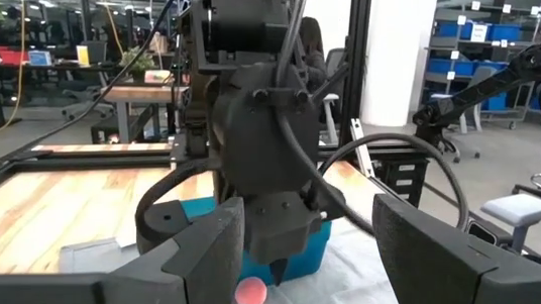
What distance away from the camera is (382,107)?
13.381 ft

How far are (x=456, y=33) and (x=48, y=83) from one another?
5270 millimetres

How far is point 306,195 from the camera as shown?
0.827 feet

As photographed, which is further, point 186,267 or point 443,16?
point 443,16

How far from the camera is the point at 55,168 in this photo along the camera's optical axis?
696 mm

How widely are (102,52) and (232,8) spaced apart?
12.468 ft

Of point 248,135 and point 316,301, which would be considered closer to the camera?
point 248,135

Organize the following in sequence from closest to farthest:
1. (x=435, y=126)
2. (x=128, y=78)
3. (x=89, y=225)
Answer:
(x=89, y=225) < (x=435, y=126) < (x=128, y=78)

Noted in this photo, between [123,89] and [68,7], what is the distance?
2730mm

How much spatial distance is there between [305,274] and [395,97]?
4044mm

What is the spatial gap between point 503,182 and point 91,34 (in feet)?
15.282

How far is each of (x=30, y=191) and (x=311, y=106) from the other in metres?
0.616

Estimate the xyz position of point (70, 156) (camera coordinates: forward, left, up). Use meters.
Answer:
(0.744, 0.454, -0.009)

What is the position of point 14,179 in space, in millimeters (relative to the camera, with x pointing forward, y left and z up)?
(643, 501, -54)

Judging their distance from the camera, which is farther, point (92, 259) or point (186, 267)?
point (92, 259)

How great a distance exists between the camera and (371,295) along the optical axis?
1.227 feet

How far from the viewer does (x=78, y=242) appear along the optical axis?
0.452 m

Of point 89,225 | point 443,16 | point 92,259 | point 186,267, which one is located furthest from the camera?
point 443,16

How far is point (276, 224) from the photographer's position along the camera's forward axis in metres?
0.232

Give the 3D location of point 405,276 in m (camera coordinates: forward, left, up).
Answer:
(0.083, -0.035, -0.032)

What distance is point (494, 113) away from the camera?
489.9cm

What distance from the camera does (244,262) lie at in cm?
34.4

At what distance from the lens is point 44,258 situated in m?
0.419
